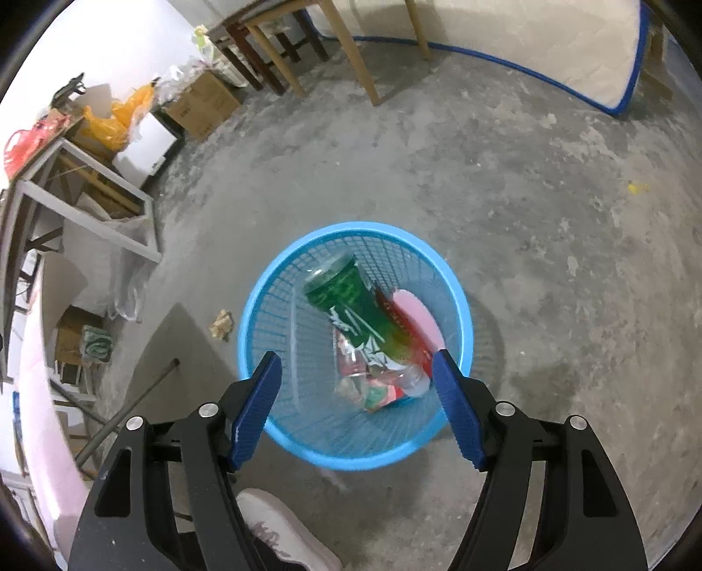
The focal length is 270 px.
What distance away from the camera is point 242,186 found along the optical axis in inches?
28.39

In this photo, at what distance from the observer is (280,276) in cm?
30.6

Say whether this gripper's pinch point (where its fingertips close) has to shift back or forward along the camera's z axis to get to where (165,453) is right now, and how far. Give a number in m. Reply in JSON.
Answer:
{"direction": "back", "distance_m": 0.068}

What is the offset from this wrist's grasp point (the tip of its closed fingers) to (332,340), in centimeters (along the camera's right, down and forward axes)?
(-3.5, 3.5, 26.1)

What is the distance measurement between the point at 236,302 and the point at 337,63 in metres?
1.018

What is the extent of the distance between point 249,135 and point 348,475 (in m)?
1.074

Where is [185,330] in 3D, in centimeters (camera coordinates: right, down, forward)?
(-46.2, 10.6, 62.2)

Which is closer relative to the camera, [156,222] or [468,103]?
[468,103]

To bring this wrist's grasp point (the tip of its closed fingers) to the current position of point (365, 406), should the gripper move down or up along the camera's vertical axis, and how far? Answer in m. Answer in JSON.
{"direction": "down", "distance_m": 0.122}

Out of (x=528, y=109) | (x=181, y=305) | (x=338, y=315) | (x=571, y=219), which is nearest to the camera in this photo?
(x=338, y=315)

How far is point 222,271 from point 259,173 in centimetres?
31.3

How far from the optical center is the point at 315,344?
0.366 meters

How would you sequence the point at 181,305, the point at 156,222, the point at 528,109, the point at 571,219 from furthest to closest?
1. the point at 156,222
2. the point at 181,305
3. the point at 528,109
4. the point at 571,219

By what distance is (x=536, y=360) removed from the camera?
33.0cm

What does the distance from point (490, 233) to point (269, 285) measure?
36.4 cm

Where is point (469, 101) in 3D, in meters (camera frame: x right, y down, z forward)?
(0.293, -0.491, 0.522)

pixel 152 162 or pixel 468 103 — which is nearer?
pixel 468 103

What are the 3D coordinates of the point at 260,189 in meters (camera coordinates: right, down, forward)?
(-0.265, -0.283, 0.678)

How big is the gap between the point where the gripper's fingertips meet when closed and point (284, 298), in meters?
0.211

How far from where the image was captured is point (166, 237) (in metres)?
0.831

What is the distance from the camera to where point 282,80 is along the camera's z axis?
0.892 meters

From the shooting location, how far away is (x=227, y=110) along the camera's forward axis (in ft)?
3.149

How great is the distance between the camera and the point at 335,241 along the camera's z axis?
0.303m

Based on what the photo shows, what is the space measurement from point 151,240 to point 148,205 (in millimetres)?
332

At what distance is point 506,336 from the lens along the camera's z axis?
36.0cm

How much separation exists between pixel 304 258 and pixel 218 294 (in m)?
0.416

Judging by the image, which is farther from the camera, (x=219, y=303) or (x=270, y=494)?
(x=219, y=303)
